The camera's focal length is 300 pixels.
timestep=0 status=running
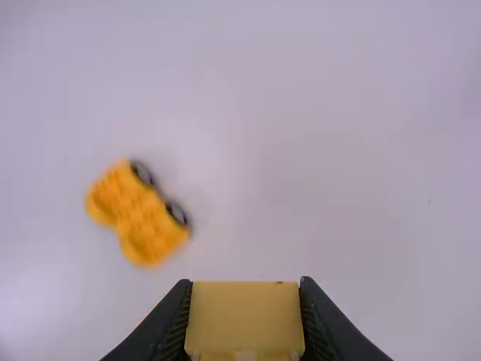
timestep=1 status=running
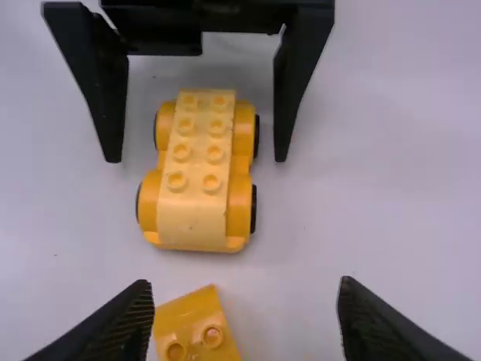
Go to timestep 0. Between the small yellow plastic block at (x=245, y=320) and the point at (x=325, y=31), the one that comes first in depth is the small yellow plastic block at (x=245, y=320).
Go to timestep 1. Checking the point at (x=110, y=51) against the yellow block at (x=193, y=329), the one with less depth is the yellow block at (x=193, y=329).
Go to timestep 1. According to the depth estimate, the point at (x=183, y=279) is 6.2 inches from the camera.
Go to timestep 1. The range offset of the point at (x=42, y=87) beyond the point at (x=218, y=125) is 2.4 inches.
